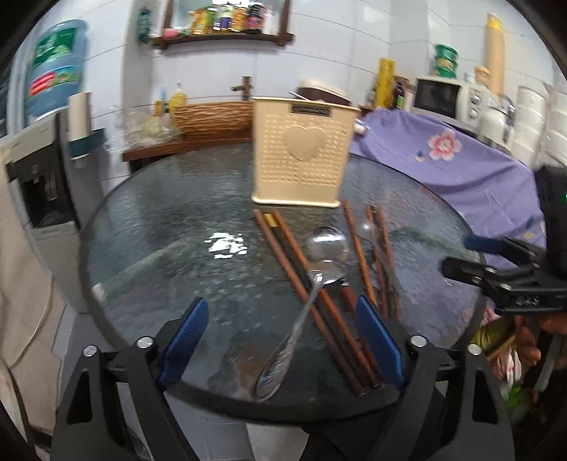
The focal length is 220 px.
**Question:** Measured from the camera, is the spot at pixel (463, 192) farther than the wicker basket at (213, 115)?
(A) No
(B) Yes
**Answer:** A

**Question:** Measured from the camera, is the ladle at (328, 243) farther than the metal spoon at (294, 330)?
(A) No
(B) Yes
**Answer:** B

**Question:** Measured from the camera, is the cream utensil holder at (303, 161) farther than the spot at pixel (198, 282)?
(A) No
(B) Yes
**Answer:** B

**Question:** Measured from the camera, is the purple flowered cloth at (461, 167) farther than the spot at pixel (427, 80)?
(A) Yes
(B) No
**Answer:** B

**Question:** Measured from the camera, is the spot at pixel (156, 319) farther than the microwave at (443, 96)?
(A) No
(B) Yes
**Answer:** A

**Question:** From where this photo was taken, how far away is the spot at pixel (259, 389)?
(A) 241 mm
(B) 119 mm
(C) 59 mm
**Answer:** B

